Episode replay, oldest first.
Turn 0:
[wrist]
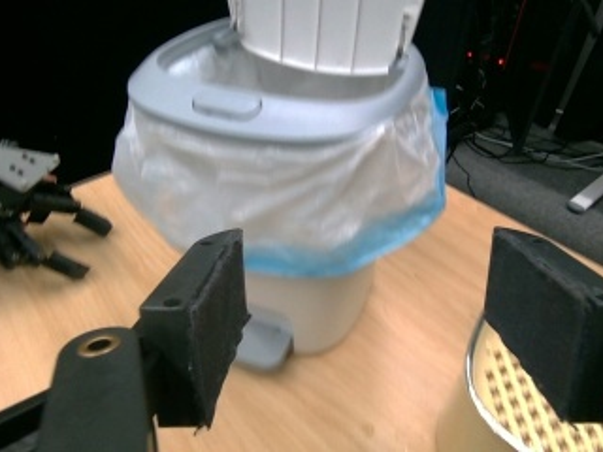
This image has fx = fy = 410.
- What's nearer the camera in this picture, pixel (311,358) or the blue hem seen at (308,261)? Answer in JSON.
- {"answer": "blue hem seen at (308,261)"}
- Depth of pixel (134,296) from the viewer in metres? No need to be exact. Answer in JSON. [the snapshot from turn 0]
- {"answer_m": 0.45}
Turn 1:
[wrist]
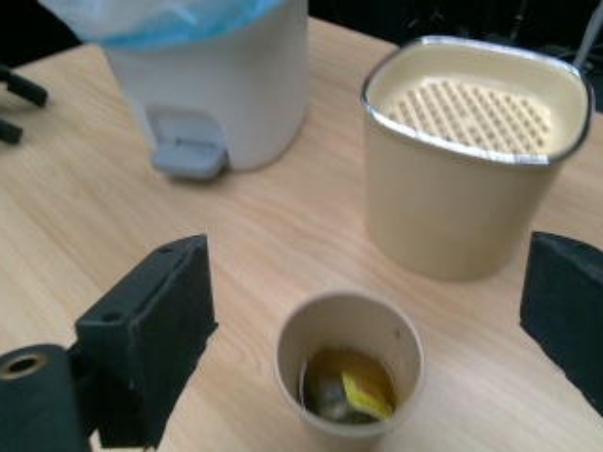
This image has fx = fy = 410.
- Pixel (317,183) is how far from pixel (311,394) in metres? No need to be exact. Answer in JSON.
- {"answer_m": 0.23}
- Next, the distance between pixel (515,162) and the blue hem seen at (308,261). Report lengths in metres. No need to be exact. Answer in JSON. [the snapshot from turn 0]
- {"answer_m": 1.91}
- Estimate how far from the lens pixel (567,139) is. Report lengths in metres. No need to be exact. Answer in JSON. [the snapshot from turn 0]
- {"answer_m": 2.01}
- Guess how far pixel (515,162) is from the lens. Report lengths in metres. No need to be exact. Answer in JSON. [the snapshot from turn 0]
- {"answer_m": 1.85}
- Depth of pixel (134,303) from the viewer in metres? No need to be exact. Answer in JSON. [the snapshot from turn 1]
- {"answer_m": 0.07}
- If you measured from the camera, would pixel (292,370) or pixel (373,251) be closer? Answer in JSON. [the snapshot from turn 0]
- {"answer": "pixel (373,251)"}
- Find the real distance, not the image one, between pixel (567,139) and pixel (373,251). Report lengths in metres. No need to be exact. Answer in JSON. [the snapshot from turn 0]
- {"answer_m": 2.24}
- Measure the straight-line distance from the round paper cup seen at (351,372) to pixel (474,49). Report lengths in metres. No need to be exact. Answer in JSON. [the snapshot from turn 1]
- {"answer_m": 0.26}
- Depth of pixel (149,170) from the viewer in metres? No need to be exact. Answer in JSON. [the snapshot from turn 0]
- {"answer_m": 0.27}
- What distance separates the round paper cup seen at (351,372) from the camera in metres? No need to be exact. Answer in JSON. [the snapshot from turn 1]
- {"answer_m": 0.23}
